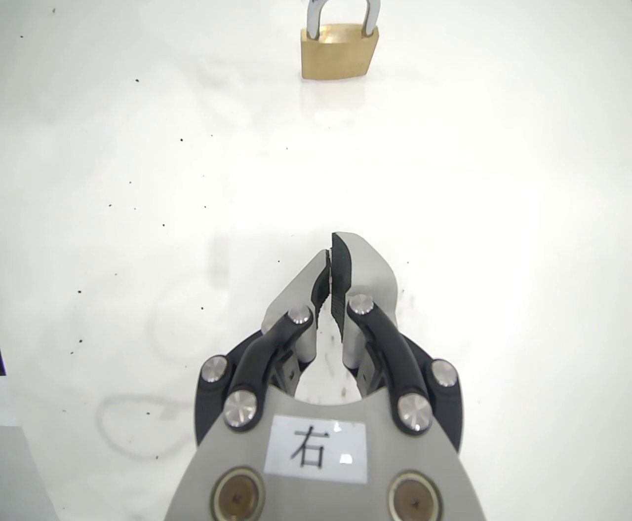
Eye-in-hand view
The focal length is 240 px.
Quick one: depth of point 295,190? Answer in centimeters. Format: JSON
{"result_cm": 16.0}
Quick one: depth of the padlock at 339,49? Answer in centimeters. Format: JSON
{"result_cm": 13.3}
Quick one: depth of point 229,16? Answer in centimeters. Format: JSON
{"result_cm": 15.5}
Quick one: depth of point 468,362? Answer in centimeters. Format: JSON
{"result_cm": 16.7}
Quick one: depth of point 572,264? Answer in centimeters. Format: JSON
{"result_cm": 16.9}
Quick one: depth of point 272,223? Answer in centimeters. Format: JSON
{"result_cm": 16.0}
